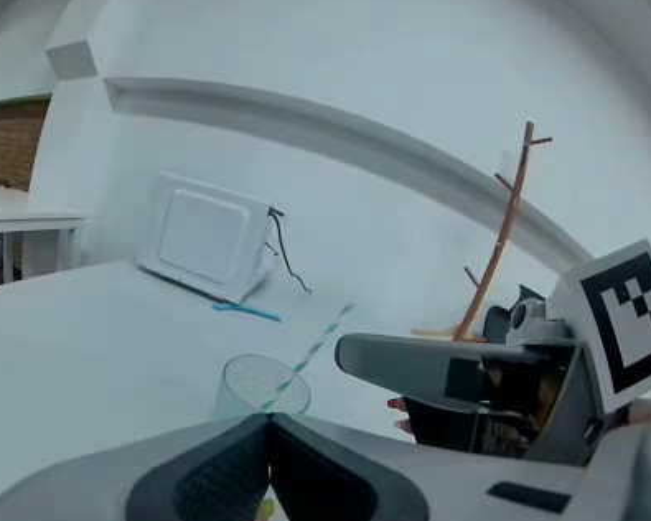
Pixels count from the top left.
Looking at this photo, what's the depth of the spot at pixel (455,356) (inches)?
roughly 4 inches
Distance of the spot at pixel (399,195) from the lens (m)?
roughly 1.12 metres
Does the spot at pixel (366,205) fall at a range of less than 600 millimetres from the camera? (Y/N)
N
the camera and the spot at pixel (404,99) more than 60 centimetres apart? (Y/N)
Y
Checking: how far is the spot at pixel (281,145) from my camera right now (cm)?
roughly 107 centimetres
